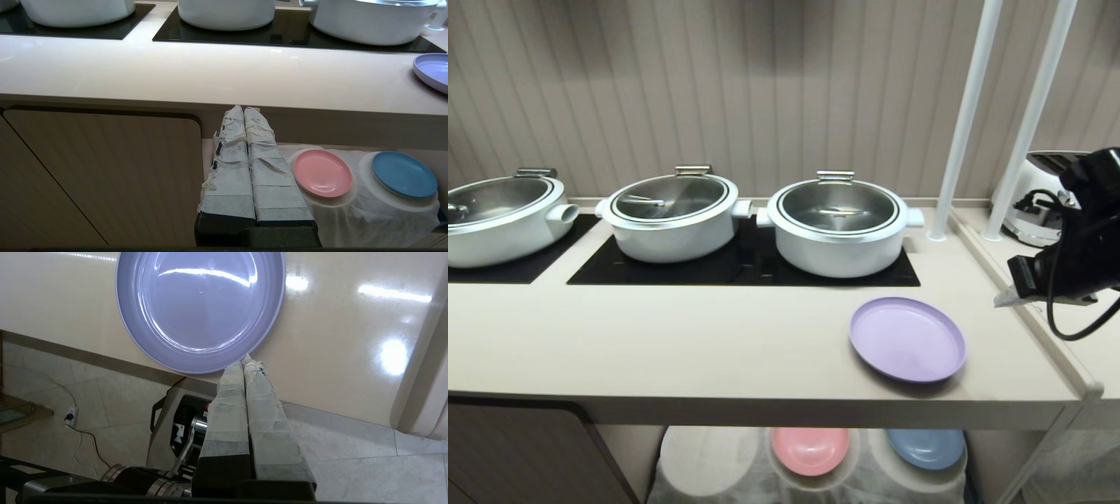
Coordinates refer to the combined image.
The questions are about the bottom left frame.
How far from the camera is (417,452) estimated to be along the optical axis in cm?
103.5

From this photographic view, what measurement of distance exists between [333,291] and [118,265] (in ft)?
0.808

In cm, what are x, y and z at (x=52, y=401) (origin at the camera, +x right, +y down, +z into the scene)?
(-126.1, 15.6, 162.3)

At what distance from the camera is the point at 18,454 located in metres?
1.893

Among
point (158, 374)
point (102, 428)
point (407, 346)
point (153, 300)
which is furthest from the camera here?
point (102, 428)

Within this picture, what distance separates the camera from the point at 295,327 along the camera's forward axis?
0.830 feet

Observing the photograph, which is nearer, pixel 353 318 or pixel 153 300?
pixel 353 318

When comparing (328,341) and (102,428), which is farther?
(102,428)

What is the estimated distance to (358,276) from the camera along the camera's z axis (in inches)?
8.99

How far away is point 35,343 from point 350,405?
195.4 centimetres

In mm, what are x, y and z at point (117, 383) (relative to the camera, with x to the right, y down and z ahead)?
(-691, 25, 1428)

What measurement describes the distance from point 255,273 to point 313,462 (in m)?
1.152

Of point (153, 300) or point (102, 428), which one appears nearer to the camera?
point (153, 300)

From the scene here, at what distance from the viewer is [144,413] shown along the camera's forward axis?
1.425 m

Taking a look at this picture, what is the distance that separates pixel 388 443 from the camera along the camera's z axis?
106.1cm

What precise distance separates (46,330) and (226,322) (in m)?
0.290

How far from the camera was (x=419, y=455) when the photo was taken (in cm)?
103.6

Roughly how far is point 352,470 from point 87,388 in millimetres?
1659

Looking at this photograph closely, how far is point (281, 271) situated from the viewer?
225 mm

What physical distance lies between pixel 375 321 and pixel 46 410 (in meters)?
1.989

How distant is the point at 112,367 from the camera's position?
4.626ft

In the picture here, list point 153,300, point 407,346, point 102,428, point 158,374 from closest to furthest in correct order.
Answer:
1. point 407,346
2. point 153,300
3. point 158,374
4. point 102,428

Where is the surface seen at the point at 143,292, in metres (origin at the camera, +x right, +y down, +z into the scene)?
(-0.106, -0.111, 0.288)
